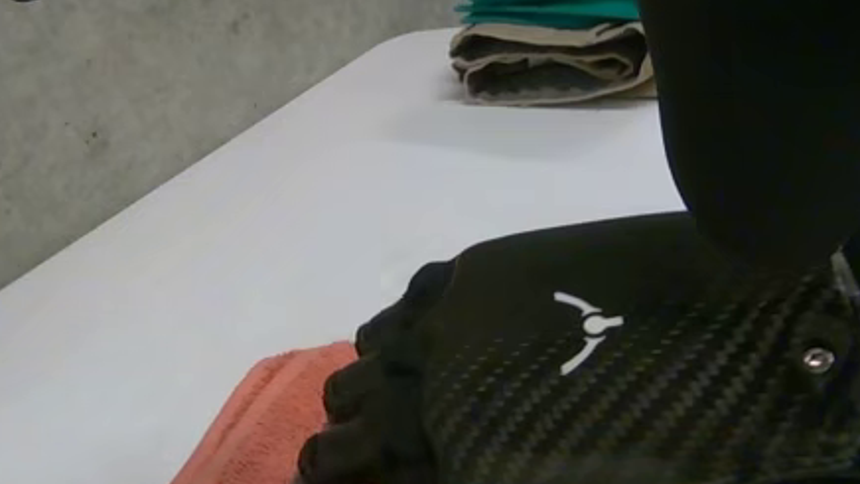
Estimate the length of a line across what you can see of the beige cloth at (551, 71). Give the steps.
Actual size ≈ 5.9 cm
Opposite edges: (551, 27), (552, 102)
Size in pixels = √((552 - 551)² + (102 - 27)²) = 75 px
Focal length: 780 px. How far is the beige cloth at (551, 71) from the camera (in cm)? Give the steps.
Depth = focal length · actual size / size in pixels = 780 · 5.9 / 75 = 61.4 cm
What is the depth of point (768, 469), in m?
0.143
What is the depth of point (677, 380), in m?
0.160
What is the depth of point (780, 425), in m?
0.146
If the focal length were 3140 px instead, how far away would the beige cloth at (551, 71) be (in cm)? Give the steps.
Depth = focal length · actual size / size in pixels = 3140 · 5.9 / 75 = 247.0 cm
